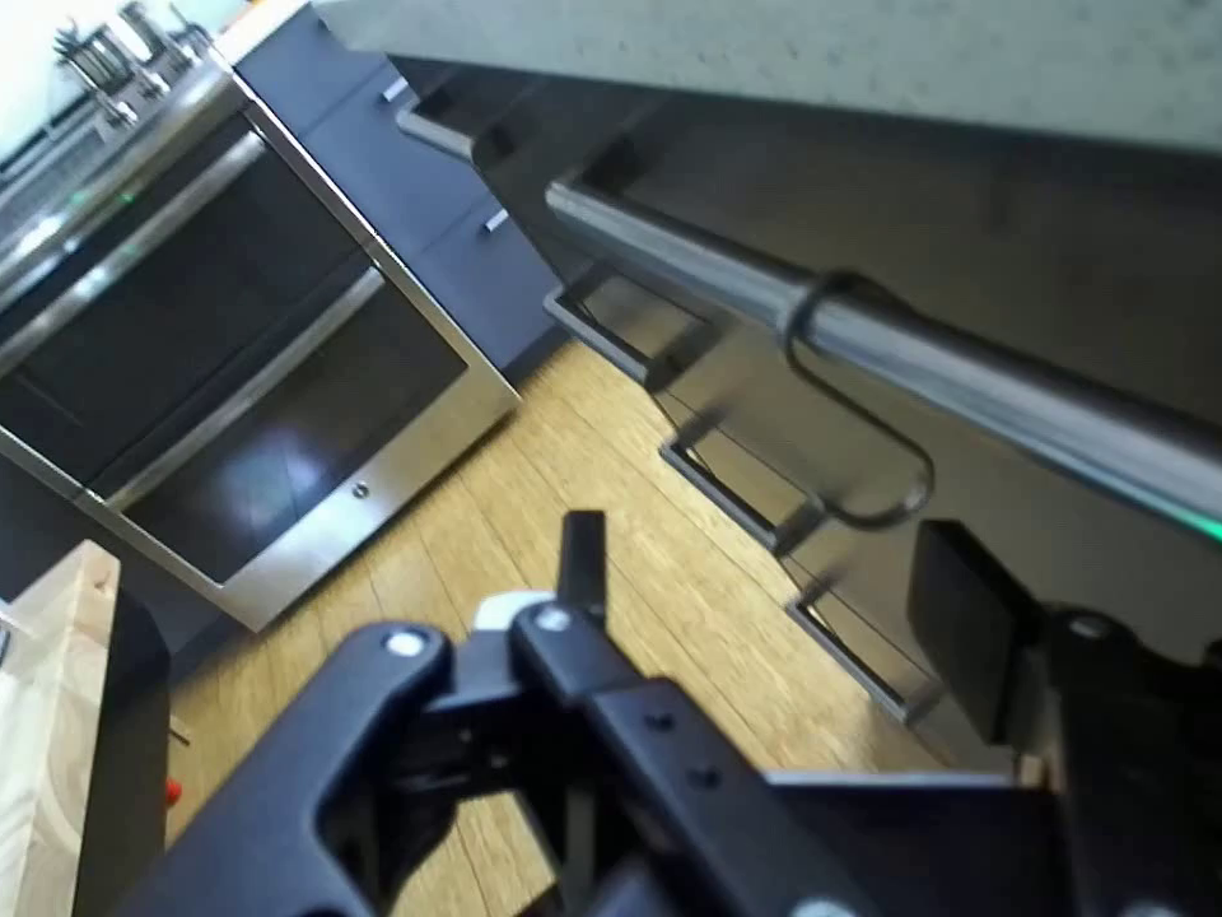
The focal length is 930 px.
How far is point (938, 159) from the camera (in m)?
0.148
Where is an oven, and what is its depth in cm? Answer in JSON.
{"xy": [218, 371], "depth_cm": 166.5}
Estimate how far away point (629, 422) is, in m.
1.659
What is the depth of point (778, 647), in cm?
115.6
